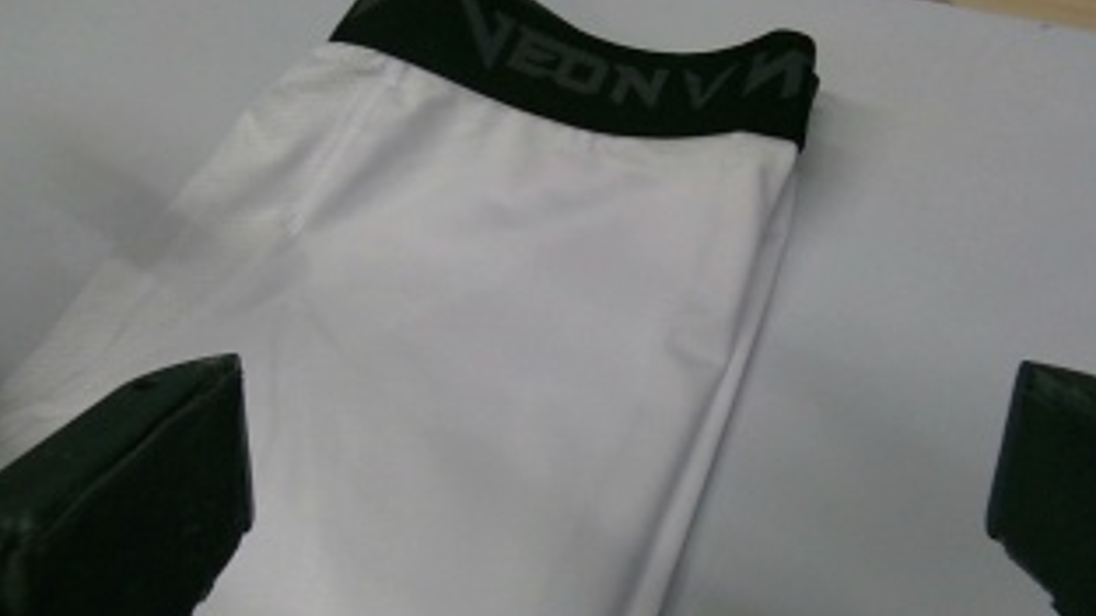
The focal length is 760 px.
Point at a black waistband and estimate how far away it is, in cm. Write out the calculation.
Position in the image: (435, 15)
Edge pixels: (355, 5), (809, 107)
Size in pixels = √((809 − 355)² + (107 − 5)²) = 465 px
Physical size ≈ 14.2 cm
Depth = focal length × physical size ÷ size in pixels = 760 × 14.2 ÷ 465 = 23.2 cm
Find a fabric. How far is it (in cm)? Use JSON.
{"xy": [474, 250], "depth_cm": 22.5}
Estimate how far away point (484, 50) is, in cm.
23.0
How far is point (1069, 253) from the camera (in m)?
0.189
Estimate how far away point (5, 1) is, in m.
0.393
